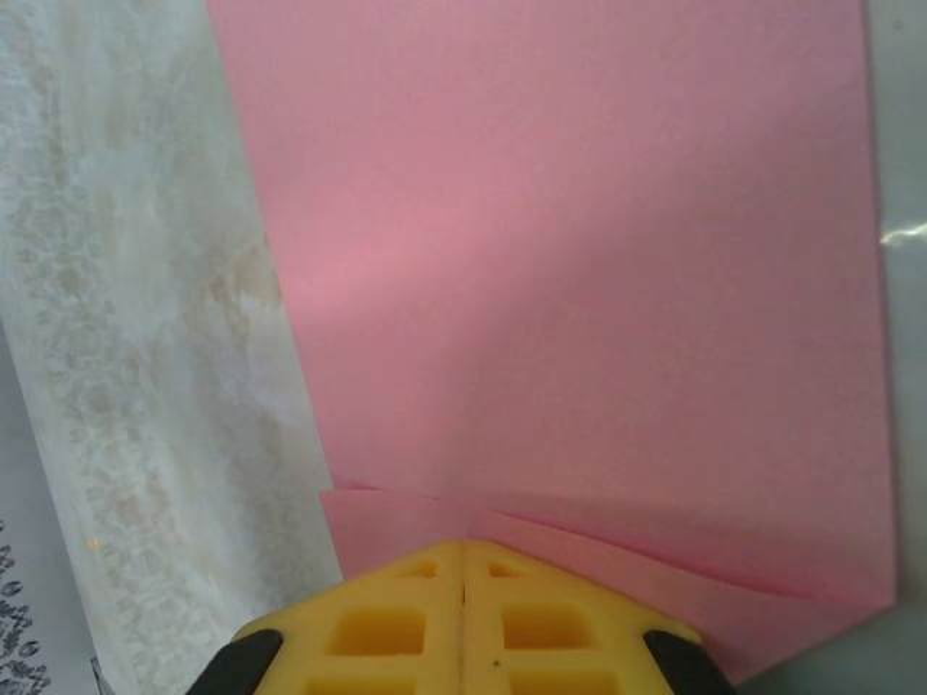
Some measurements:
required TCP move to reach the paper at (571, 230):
1 cm to the right; 6 cm up; 0 cm back.
